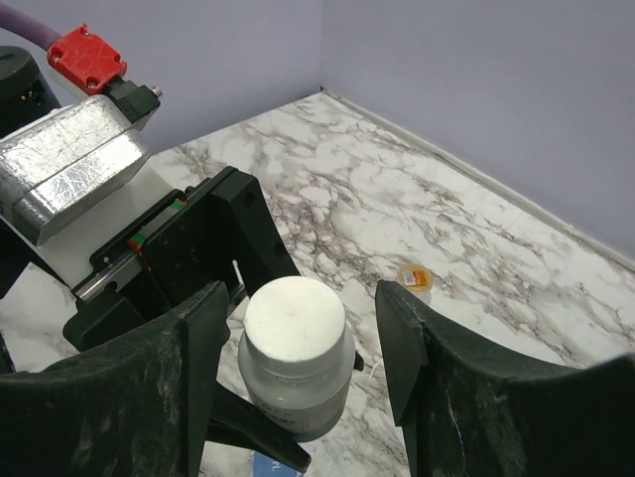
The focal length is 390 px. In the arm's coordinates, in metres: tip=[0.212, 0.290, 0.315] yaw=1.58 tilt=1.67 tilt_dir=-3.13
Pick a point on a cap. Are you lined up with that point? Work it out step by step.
Cap: at (295, 318)
Going straight down, the gripper lands at: (300, 299)
Gap right in the image ~ -0.002 m
Gap up in the image ~ -0.009 m
Image right, in the arm's axes = (cos(yaw), sin(yaw)) = (cos(1.58), sin(1.58)) = (-0.009, 1.000)
Image up, in the arm's axes = (-sin(yaw), cos(yaw)) = (-1.000, -0.009)
Move = gap right * image right + gap up * image up = -0.002 * (-0.009, 1.000) + (-0.009) * (-1.000, -0.009) = (0.009, -0.002) m
New position = tip + move = (0.212, 0.290) + (0.009, -0.002) = (0.221, 0.288) m
Length of the move = sqrt(0.009**2 + (-0.002)**2) = 0.009 m
Lined up (within 0.02 m)? 0.009 < 0.02, so yes
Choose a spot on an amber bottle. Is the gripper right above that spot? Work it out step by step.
Amber bottle: at (416, 277)
Going straight down, the gripper lands at: (300, 299)
Gap right in the image ~ 0.126 m
Gap up in the image ~ 0.172 m
Image right, in the arm's axes = (cos(yaw), sin(yaw)) = (cos(1.58), sin(1.58)) = (-0.009, 1.000)
Image up, in the arm's axes = (-sin(yaw), cos(yaw)) = (-1.000, -0.009)
Move = gap right * image right + gap up * image up = 0.126 * (-0.009, 1.000) + 0.172 * (-1.000, -0.009) = (-0.173, 0.124) m
New position = tip + move = (0.212, 0.290) + (-0.173, 0.124) = (0.039, 0.414) m
Length of the move = sqrt((-0.173)**2 + 0.124**2) = 0.213 m
Lined up (within 0.02 m)? 0.213 >= 0.02, so no
